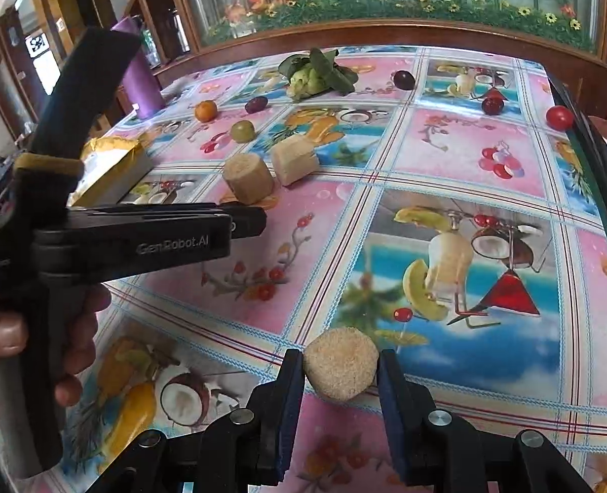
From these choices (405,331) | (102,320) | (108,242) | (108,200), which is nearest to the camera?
(108,242)

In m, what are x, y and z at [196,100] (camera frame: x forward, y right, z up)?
(0.506, -0.201, 0.271)

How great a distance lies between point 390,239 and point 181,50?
1810mm

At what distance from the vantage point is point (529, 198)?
0.594 ft

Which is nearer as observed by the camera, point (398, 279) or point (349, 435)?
point (349, 435)

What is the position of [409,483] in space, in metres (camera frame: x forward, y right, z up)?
(0.058, 0.025, -0.059)

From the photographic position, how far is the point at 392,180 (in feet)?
0.723

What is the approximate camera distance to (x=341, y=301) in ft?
0.535

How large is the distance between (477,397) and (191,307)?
0.167 metres

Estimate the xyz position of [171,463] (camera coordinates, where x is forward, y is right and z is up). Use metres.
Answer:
(0.062, -0.037, -0.055)

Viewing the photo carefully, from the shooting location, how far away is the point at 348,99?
34.2 centimetres

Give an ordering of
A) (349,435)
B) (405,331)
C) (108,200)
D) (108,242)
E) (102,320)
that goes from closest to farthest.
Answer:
(108,242) < (349,435) < (405,331) < (102,320) < (108,200)

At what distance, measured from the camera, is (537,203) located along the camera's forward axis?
0.176 meters

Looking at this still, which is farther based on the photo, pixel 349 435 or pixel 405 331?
pixel 405 331

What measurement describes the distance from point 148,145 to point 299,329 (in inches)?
15.33

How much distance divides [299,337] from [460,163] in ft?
0.599

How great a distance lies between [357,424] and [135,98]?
65.3cm

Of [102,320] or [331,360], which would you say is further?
[102,320]

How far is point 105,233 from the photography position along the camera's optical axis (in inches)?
3.56

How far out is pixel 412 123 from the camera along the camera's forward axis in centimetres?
27.7

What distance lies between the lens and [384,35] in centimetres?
95.4

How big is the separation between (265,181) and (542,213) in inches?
8.02

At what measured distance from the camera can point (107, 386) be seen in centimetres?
15.7
